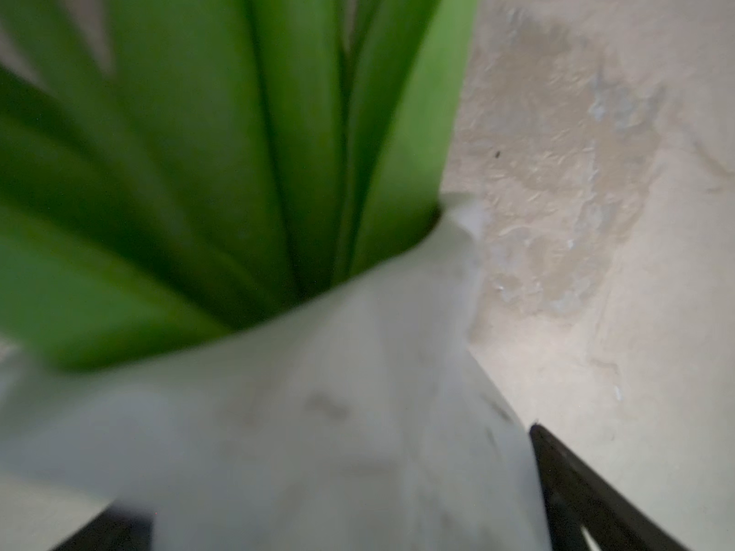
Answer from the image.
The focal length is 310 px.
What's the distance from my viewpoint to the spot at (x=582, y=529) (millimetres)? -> The spot at (x=582, y=529) sits about 78 millimetres away.
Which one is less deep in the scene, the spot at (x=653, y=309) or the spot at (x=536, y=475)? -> The spot at (x=536, y=475) is nearer.
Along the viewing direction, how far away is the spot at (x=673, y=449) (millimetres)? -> 156 millimetres or so.
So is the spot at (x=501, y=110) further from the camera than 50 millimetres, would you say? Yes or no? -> Yes.
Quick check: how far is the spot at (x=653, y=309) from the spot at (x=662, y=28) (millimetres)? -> Close to 95 millimetres.
